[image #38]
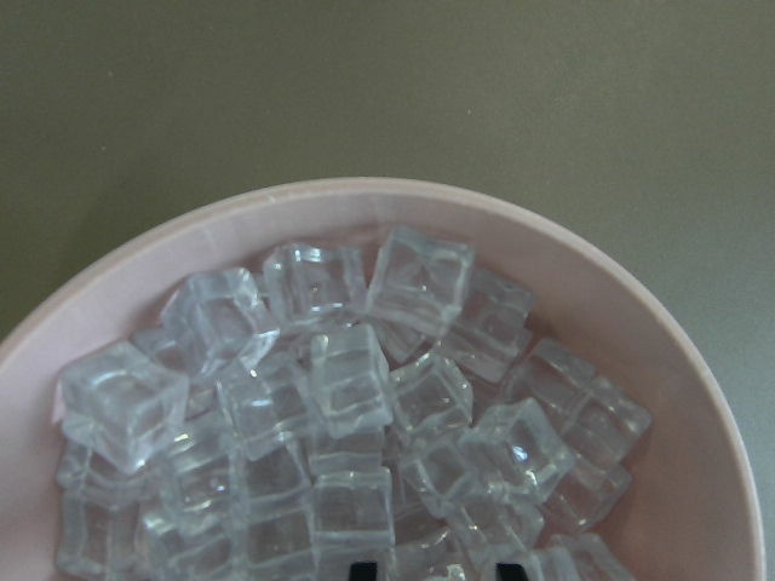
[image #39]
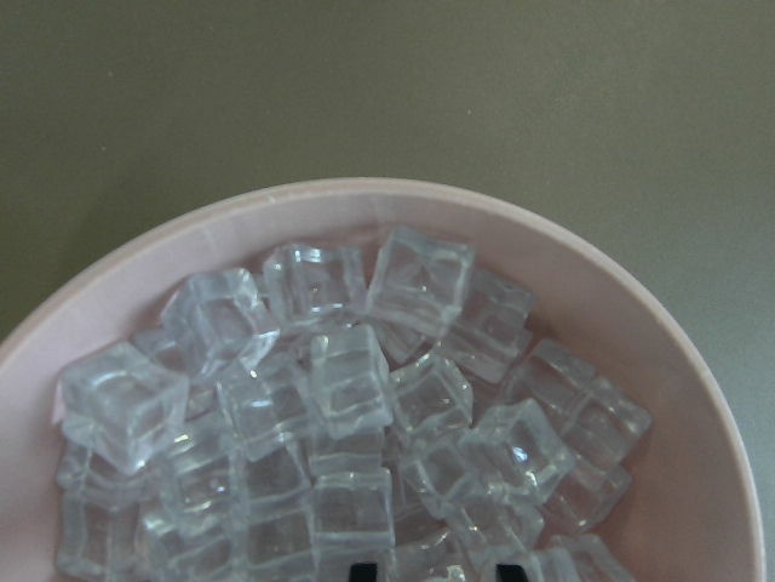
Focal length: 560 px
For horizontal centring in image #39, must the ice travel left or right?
right

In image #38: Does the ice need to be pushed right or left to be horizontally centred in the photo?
right

